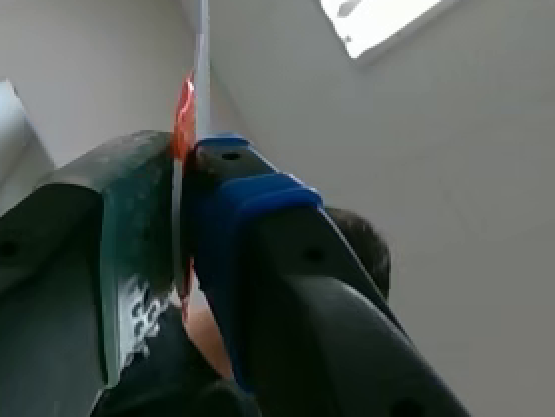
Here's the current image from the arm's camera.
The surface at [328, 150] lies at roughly 229.0 centimetres from the camera.
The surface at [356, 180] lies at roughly 223.9 centimetres from the camera.
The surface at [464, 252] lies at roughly 199.5 centimetres from the camera.
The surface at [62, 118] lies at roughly 248.0 centimetres from the camera.
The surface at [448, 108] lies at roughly 178.7 centimetres from the camera.
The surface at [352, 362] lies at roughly 7.3 centimetres from the camera.
